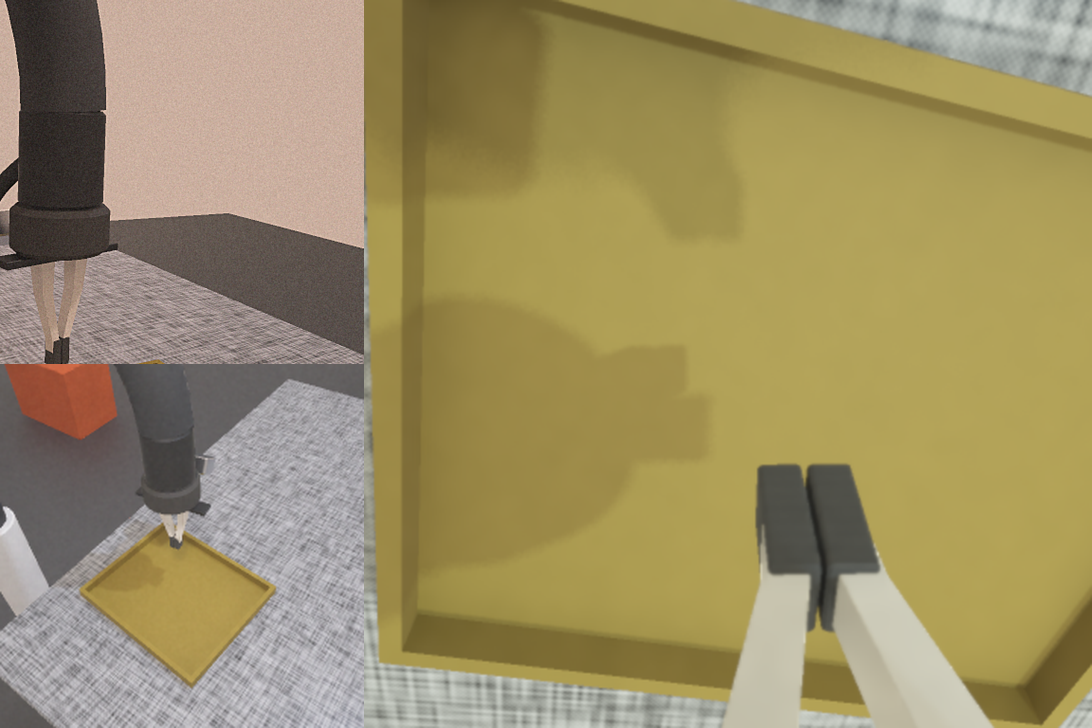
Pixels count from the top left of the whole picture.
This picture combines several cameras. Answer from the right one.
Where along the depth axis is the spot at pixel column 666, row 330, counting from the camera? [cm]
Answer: 16
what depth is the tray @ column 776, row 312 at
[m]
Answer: 0.16
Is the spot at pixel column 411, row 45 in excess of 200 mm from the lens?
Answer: Nope.
